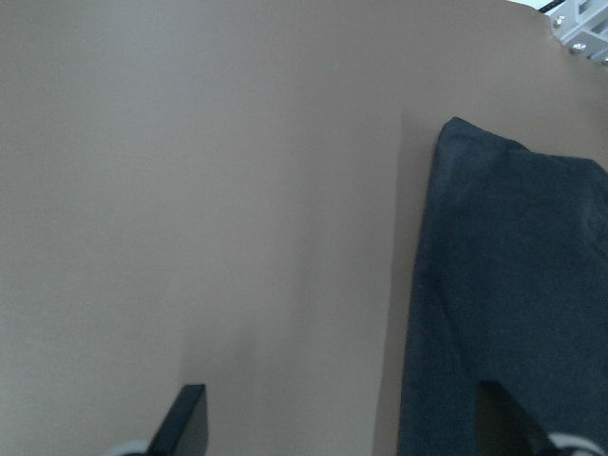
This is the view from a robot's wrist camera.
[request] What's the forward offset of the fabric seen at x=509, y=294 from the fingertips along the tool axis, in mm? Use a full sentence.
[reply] In the pointing direction, the distance still to close between the jaws and the fabric seen at x=509, y=294 is 104 mm.
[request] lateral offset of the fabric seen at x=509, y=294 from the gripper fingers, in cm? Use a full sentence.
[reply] Measured sideways from the fingers, the position of the fabric seen at x=509, y=294 is 10.9 cm right.
